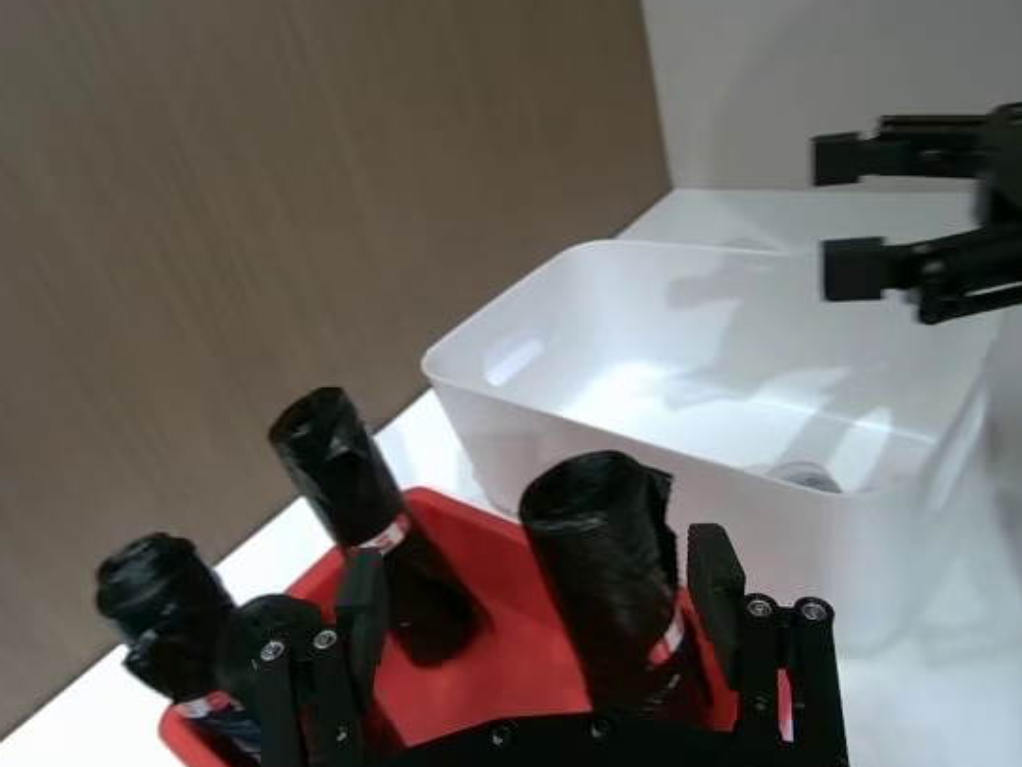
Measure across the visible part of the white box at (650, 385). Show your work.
Real size ≈ 30.0 cm
Opposite edges: (465, 321), (953, 492)
Apparent size = √((953 − 465)² + (492 − 321)²) = 517 px
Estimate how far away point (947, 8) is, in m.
0.636
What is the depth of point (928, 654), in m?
0.351
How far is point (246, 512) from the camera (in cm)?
55.4
